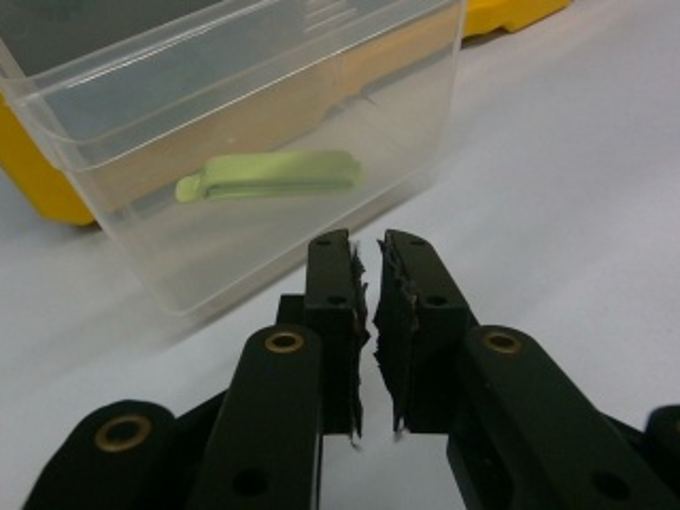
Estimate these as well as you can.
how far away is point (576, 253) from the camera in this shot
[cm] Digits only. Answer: 17.1
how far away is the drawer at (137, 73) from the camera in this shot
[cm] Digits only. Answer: 7.8
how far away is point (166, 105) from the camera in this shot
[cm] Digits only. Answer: 8.3
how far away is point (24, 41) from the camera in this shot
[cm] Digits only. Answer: 14.3
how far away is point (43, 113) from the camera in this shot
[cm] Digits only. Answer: 7.2
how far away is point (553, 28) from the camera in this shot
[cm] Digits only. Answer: 27.7
